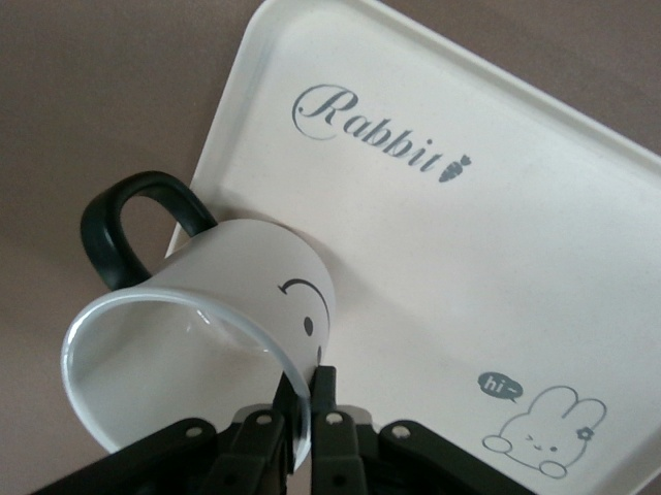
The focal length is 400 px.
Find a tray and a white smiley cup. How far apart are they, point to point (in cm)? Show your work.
Tray: at (480, 221), depth ~ 19.6 cm
White smiley cup: at (196, 339), depth ~ 20.6 cm
Offset in the image plane ~ 15.5 cm
Depth offset = 20.6 - 19.6 = 1.0 cm
Distance = sqrt(offset in the image plane**2 + depth offset**2) = sqrt(15.5**2 + 1.0**2) = 15.5 cm
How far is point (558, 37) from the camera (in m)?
0.170
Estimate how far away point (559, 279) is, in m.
0.201
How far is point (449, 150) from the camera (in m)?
0.186
